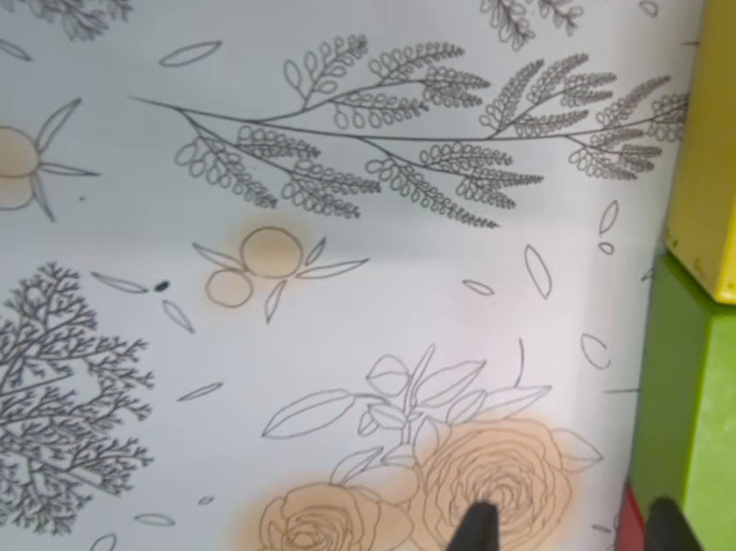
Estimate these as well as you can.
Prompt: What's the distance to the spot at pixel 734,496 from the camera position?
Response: 0.116 meters

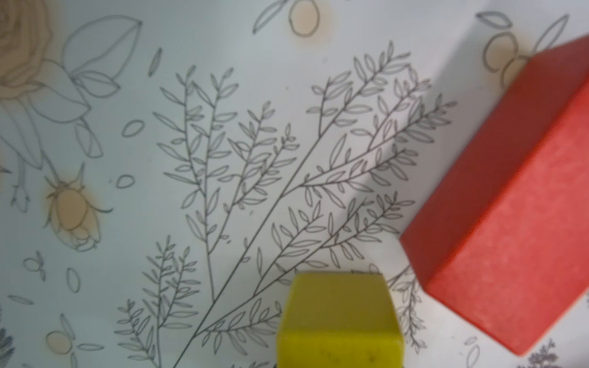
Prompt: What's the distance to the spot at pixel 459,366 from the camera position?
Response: 0.089 meters

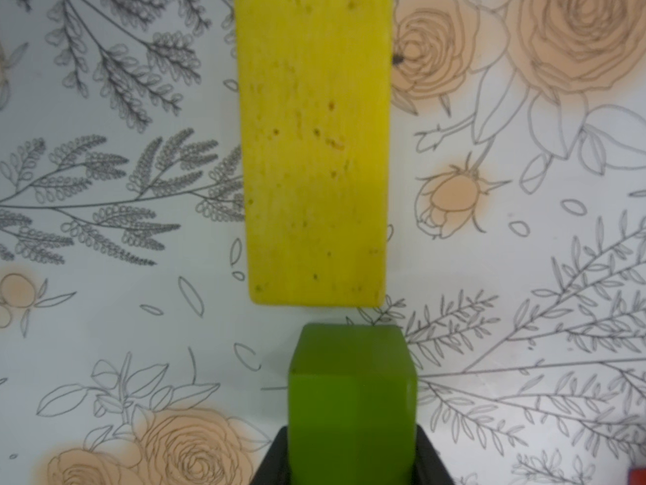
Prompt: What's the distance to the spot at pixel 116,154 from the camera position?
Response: 0.101 meters

